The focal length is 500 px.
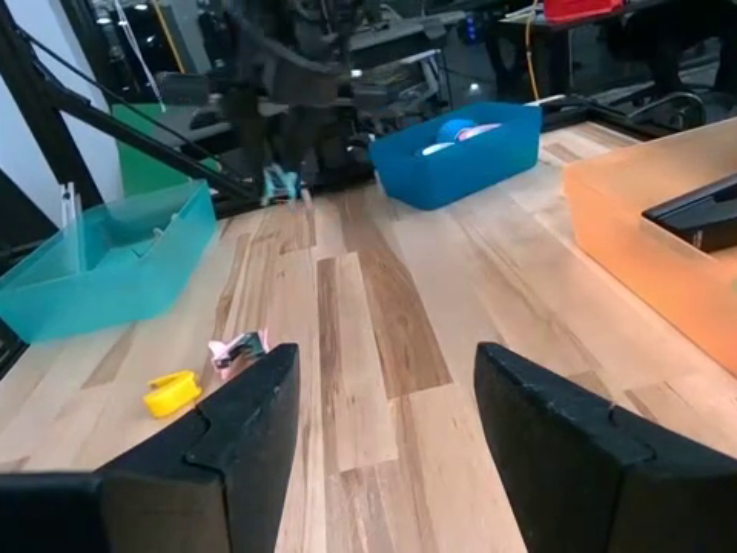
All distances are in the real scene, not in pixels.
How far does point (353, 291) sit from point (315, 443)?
0.580ft

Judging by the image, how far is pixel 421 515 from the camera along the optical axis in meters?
0.248

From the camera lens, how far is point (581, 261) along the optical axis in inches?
16.29

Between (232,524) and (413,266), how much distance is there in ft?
1.363

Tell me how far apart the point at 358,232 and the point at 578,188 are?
0.244 meters

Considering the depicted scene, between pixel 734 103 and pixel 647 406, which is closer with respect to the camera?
pixel 647 406

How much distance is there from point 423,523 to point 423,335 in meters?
0.153

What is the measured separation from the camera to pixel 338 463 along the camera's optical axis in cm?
28.8

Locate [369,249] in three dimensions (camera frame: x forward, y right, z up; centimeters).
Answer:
(52.6, 0.0, 2.8)

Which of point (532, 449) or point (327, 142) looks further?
point (327, 142)

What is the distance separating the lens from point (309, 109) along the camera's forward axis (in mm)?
384

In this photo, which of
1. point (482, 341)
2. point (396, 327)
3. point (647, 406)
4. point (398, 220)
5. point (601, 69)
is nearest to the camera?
point (647, 406)

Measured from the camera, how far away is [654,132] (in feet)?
1.913

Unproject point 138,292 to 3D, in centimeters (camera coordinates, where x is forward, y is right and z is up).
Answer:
(48.4, -22.9, -1.6)

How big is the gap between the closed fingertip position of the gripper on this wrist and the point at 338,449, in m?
0.208

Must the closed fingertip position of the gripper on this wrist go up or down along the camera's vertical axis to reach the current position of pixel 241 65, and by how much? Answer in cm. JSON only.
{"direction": "up", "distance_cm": 17.8}

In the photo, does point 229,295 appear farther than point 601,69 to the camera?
No

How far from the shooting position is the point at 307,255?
546mm

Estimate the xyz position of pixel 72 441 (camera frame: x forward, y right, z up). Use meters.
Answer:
(0.355, -0.219, -0.122)

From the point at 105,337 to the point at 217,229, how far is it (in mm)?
245

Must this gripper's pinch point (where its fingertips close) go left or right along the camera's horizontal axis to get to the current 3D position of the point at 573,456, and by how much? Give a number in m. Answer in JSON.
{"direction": "right", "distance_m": 0.023}

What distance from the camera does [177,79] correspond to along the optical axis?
1.192 feet

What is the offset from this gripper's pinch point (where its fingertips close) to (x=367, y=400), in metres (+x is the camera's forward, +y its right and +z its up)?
(0.219, -0.007, -0.063)

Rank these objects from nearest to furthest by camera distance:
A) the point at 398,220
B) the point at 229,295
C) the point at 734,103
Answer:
1. the point at 229,295
2. the point at 398,220
3. the point at 734,103

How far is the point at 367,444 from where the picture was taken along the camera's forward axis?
0.295 meters

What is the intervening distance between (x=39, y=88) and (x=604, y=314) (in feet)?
2.267

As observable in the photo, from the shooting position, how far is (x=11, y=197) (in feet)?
9.674
